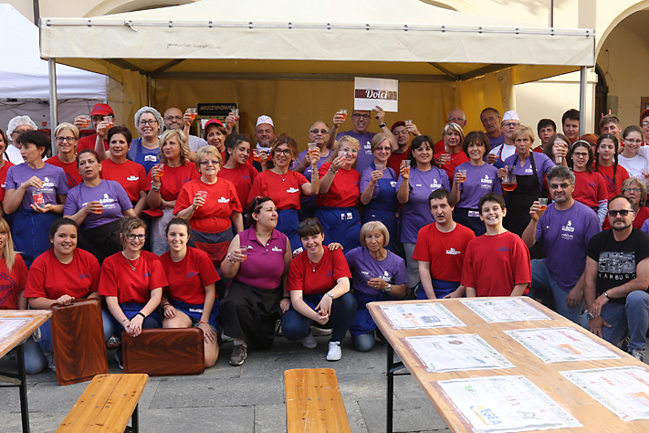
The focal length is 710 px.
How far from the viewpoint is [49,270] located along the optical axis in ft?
16.1

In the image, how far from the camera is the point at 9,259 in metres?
4.93

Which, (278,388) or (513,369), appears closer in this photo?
(513,369)

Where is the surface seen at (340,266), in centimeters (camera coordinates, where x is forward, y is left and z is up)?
(530, -12, -37)

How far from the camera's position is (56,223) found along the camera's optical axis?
495cm

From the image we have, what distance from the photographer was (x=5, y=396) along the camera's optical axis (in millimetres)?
4663

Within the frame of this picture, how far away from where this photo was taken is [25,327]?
332cm

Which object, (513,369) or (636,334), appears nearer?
(513,369)

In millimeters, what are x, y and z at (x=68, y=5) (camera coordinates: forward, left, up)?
(11070, 3828, 3147)

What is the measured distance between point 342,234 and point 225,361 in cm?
144

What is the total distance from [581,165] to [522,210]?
0.61m

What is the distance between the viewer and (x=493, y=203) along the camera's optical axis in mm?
4832

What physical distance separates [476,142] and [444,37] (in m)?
0.95

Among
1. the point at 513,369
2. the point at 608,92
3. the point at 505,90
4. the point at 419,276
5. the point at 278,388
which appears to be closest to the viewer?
the point at 513,369

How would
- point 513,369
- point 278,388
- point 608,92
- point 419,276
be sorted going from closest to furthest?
point 513,369, point 278,388, point 419,276, point 608,92

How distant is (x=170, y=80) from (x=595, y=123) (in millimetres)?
8863

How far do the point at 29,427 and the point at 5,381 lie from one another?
1.91 ft

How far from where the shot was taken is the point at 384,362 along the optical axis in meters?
5.21

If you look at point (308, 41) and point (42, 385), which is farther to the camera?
point (308, 41)

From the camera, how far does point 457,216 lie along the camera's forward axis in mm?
6052

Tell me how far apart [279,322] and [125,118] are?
365 centimetres

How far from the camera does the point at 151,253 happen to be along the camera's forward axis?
5.18 meters

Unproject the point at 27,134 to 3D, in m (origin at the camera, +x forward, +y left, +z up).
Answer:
(5.46, 2.19, 0.60)
